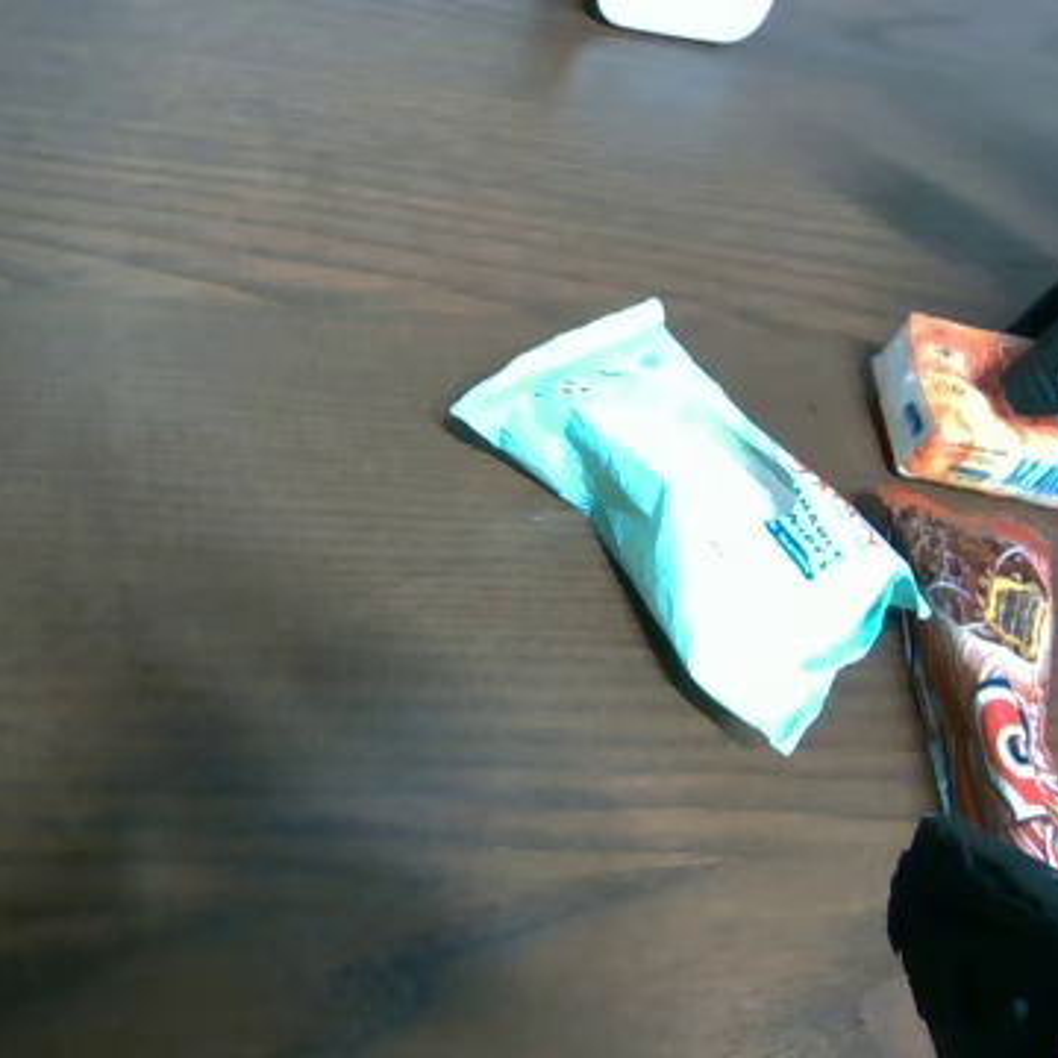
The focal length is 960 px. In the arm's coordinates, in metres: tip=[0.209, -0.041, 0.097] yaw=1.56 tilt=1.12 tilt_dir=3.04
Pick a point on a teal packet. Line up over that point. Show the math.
Teal packet: pixel (765, 574)
Where the gripper would land: (303, 1048)
Error right in the image ≈ 0.099 m
Error up in the image ≈ 0.100 m
Image right, in the arm's axes = (cos(yaw), sin(yaw)) = (cos(1.56), sin(1.56)) = (0.011, 1.000)
Image up, in the arm's axes = (-sin(yaw), cos(yaw)) = (-1.000, 0.011)
Move = error right × image right + error up × image up = 0.099 × (0.011, 1.000) + 0.100 × (-1.000, 0.011) = (-0.099, 0.100) m
Target = tip + move = (0.209, -0.041) + (-0.099, 0.100) = (0.110, 0.059) m
Length of the move = √((-0.099)² + 0.100²) = 0.141 m
Lined up before the move (within 0.02 m)? 0.141 ≥ 0.02, so no
